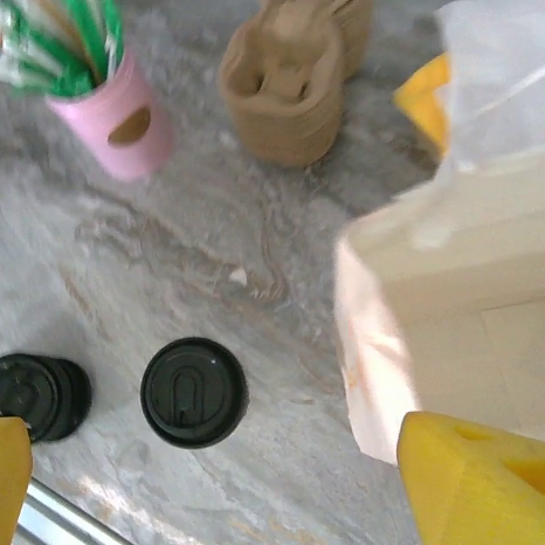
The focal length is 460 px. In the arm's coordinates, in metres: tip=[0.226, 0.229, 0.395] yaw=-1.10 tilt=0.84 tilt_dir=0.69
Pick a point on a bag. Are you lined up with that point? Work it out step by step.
Bag: pixel (461, 328)
Going straight down, the gripper lands at: (308, 438)
Error right in the picture ≈ 0.155 m
Error up in the picture ≈ 0.096 m
Picture right, in the arm's axes = (cos(yaw), sin(yaw)) = (cos(-1.10), sin(-1.10)) = (0.454, -0.891)
Picture up, in the arm's axes = (-sin(yaw), cos(yaw)) = (0.891, 0.454)
Move = error right · picture right + error up · picture up = 0.155 · (0.454, -0.891) + 0.096 · (0.891, 0.454) = (0.156, -0.095) m
New position = tip + move = (0.226, 0.229) + (0.156, -0.095) = (0.382, 0.134) m
Distance to move = √(0.156² + (-0.095)²) = 0.183 m
Lined up (within 0.02 m)? 0.183 ≥ 0.02, so no
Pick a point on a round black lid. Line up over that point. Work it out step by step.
Round black lid: pixel (193, 386)
Going straight down, the gripper lands at: (308, 438)
Error right in the picture ≈ -0.080 m
Error up in the picture ≈ 0.039 m
Picture right, in the arm's axes = (cos(yaw), sin(yaw)) = (cos(-1.10), sin(-1.10)) = (0.454, -0.891)
Picture up, in the arm's axes = (-sin(yaw), cos(yaw)) = (0.891, 0.454)
Move = error right · picture right + error up · picture up = -0.080 · (0.454, -0.891) + 0.039 · (0.891, 0.454) = (-0.002, 0.089) m
New position = tip + move = (0.226, 0.229) + (-0.002, 0.089) = (0.224, 0.318) m
Distance to move = √((-0.002)² + 0.089²) = 0.089 m
Lined up already (within 0.02 m)? 0.089 ≥ 0.02, so no
